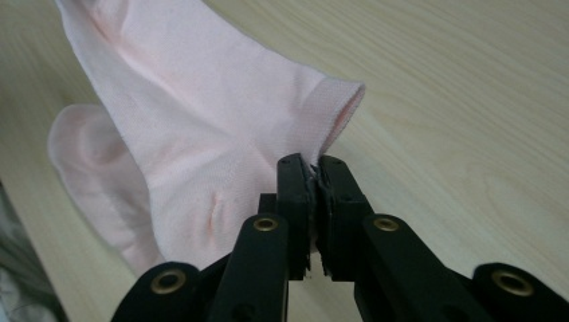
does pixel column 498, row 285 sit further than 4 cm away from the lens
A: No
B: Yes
B: Yes
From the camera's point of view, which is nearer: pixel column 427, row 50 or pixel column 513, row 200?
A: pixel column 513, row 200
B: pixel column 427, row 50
A: pixel column 513, row 200
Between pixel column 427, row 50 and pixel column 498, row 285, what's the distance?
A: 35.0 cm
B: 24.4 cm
B: 24.4 cm
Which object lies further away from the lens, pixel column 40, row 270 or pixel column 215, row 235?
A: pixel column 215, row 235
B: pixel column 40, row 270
B: pixel column 40, row 270
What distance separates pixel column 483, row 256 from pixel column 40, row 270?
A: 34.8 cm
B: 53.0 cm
A: 34.8 cm
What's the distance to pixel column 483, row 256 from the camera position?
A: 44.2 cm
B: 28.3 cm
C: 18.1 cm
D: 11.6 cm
C: 18.1 cm
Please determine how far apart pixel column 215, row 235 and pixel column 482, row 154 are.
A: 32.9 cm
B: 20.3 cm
B: 20.3 cm
